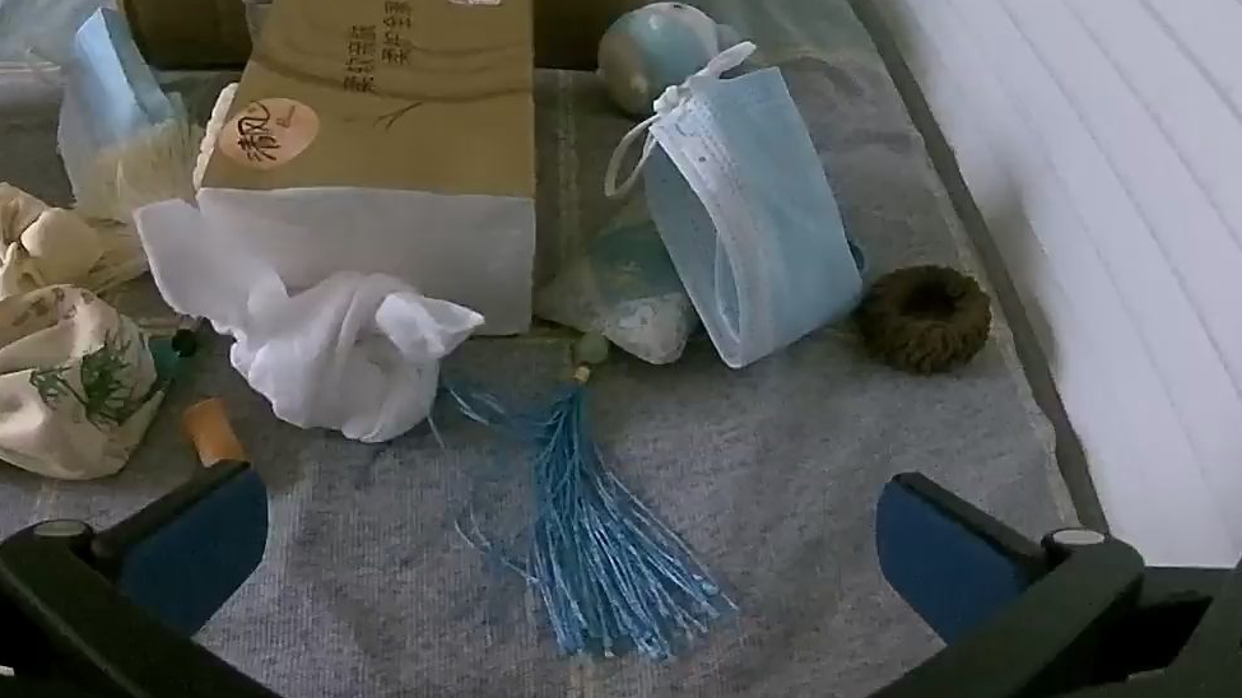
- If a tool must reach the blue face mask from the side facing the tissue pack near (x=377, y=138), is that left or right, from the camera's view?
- Left
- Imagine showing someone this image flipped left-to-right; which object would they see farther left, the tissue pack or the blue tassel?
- The blue tassel
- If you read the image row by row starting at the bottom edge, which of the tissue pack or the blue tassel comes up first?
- The blue tassel
